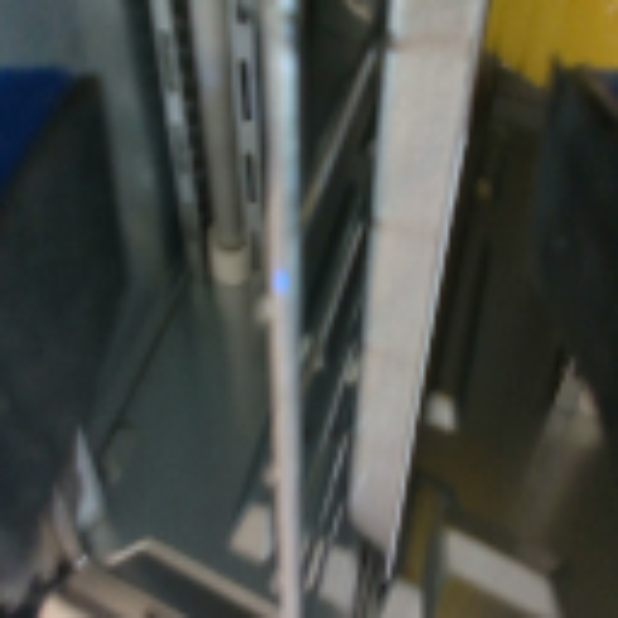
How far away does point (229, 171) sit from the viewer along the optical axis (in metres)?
0.204

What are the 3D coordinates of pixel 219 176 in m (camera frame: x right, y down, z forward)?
(-0.031, -0.034, 0.204)

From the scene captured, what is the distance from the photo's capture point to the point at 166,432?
0.637 ft

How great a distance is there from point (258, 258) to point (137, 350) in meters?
0.050

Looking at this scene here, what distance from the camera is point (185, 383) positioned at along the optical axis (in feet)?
0.665

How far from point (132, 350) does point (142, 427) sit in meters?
0.022

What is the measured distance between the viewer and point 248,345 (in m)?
0.209

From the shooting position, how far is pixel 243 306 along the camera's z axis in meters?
0.217

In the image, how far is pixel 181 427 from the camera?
0.195m

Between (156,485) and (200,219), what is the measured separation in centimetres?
7.3

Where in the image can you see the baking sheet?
(287, 316)

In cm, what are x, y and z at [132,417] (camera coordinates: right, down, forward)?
(-5.8, 2.7, 19.6)

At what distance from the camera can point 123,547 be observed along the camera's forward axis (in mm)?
177

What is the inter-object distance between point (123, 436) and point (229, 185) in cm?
7.2

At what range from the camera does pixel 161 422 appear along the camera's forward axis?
196 mm
